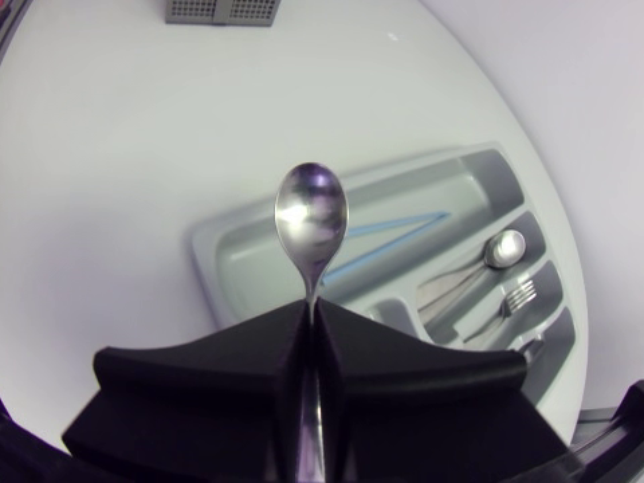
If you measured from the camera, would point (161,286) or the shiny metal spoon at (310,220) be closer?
The shiny metal spoon at (310,220).
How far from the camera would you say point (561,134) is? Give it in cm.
45.3cm.
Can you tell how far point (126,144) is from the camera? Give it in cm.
21.3cm.
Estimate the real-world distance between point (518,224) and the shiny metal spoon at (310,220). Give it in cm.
32.4cm.
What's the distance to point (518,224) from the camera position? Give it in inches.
12.6in.
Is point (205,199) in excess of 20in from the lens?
No.
